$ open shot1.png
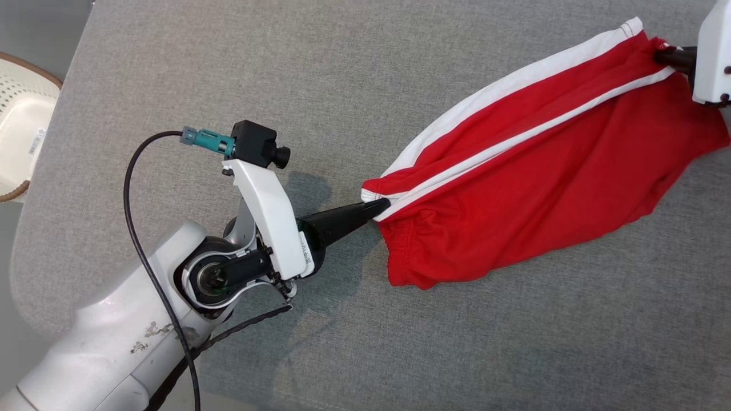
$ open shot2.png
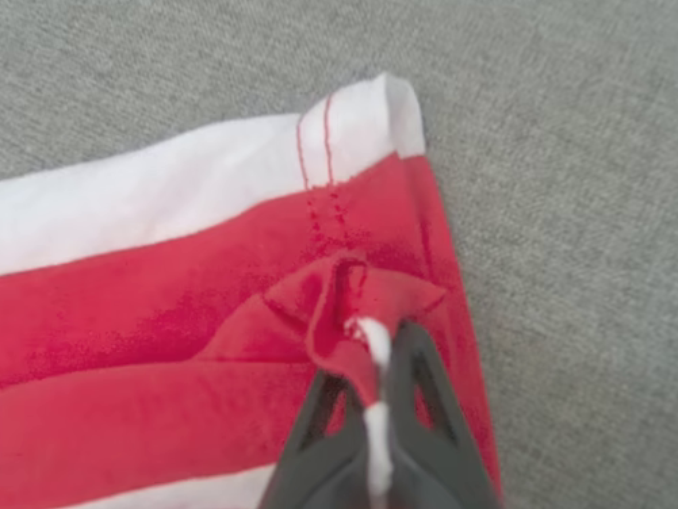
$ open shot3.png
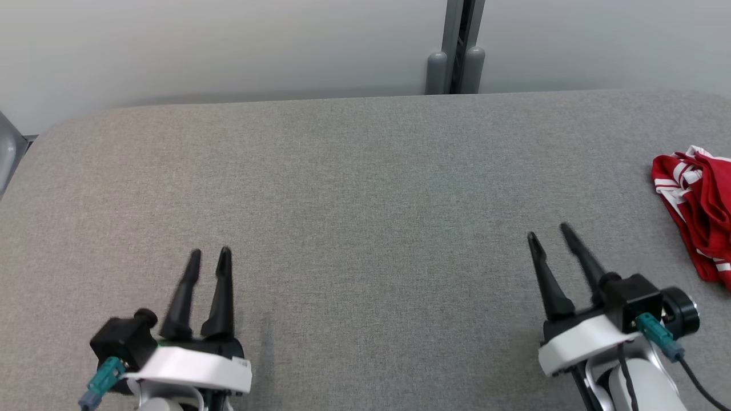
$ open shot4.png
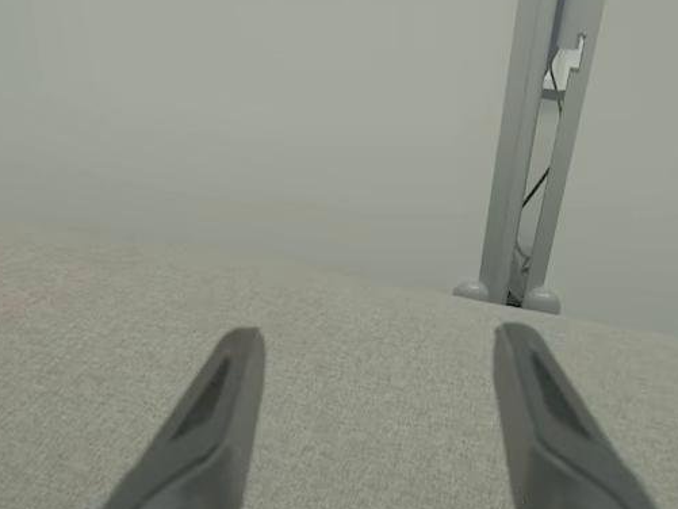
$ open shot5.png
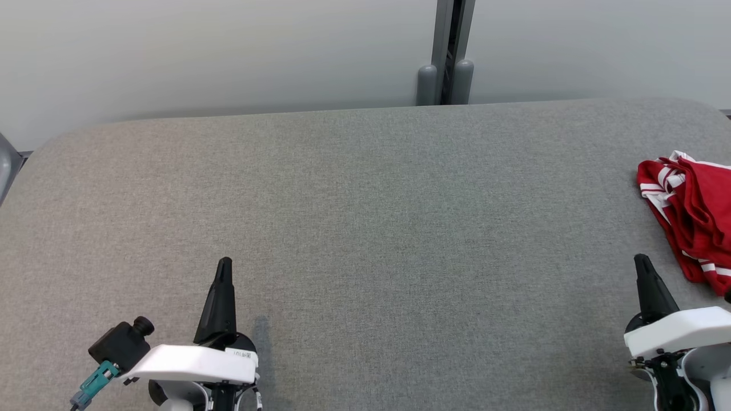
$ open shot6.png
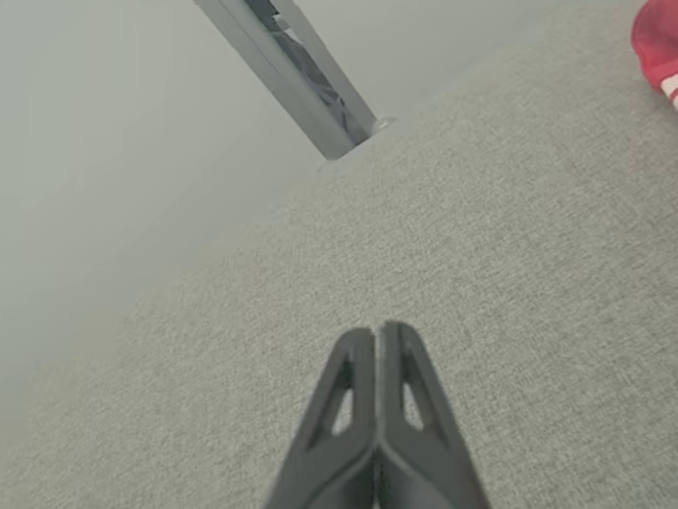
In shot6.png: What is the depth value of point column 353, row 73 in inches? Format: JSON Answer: {"result_in": 26.0}
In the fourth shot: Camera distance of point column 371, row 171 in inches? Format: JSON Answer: {"result_in": 26.8}
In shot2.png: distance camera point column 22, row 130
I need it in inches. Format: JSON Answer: {"result_in": 6.5}
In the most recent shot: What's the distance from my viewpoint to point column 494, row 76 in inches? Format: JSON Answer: {"result_in": 14.5}
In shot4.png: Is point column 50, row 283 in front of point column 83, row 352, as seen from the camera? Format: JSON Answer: {"result": false}
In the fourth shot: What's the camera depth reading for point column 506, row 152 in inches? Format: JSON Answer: {"result_in": 25.1}
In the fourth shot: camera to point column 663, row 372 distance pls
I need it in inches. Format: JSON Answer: {"result_in": 14.1}
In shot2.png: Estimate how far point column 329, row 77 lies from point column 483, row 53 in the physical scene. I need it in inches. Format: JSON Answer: {"result_in": 1.4}
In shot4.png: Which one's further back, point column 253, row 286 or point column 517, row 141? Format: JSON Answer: {"result": "point column 517, row 141"}
